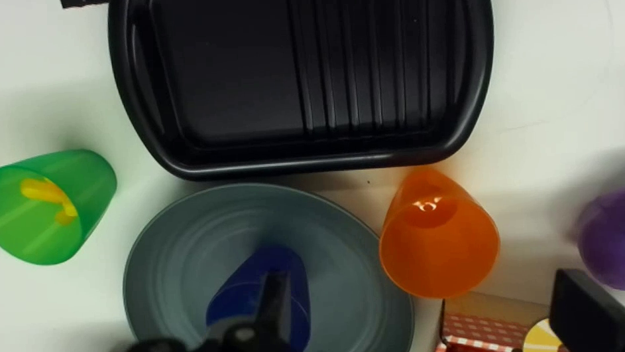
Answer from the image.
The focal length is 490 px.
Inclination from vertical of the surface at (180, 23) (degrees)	88
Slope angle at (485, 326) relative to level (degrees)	79
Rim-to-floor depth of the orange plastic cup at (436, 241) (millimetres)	75
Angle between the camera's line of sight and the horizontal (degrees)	68
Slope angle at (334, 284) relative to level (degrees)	4
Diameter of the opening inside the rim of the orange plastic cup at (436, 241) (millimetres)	68
